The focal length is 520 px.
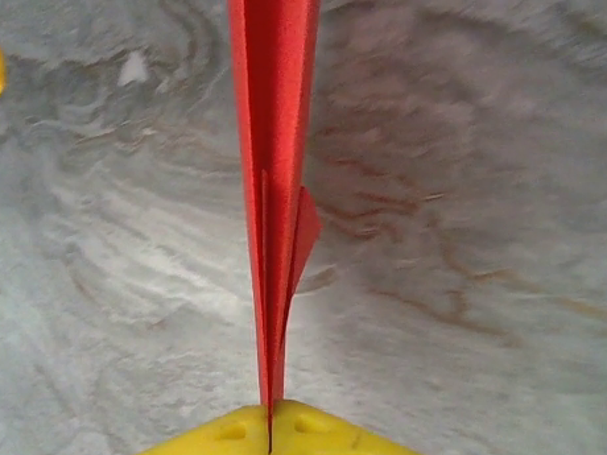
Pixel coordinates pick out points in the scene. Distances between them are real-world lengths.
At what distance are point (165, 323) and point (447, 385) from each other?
12.2 centimetres

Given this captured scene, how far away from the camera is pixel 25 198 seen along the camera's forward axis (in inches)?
11.64

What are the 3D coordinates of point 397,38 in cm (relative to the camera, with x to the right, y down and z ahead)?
(3.2, -6.4, 17.8)

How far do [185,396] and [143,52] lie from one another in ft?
0.544

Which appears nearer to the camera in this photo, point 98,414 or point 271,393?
point 271,393

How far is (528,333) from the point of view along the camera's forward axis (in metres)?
0.146

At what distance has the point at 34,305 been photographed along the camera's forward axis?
0.278 m

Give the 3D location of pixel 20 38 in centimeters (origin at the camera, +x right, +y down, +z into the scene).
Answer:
(-18.4, -12.3, 32.2)

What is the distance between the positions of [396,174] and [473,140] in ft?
0.084

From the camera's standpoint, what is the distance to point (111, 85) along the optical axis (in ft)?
0.861

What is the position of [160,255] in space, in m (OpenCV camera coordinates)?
(-0.065, 0.013, 0.228)

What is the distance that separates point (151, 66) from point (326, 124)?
0.109 m

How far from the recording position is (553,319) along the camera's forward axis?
0.470ft

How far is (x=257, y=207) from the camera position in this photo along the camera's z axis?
88 millimetres

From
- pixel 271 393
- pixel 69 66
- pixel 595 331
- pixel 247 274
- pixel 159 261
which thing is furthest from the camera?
pixel 69 66

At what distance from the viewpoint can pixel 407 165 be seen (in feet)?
0.560

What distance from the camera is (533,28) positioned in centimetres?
15.5

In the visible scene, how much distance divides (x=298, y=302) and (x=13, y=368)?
0.655ft

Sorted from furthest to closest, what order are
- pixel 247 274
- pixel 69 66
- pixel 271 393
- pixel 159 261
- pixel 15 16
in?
pixel 15 16 → pixel 69 66 → pixel 159 261 → pixel 247 274 → pixel 271 393

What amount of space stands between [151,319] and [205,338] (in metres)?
0.034

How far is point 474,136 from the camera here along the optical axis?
0.160 meters

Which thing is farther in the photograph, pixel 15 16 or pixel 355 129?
pixel 15 16

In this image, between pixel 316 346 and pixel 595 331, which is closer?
pixel 595 331
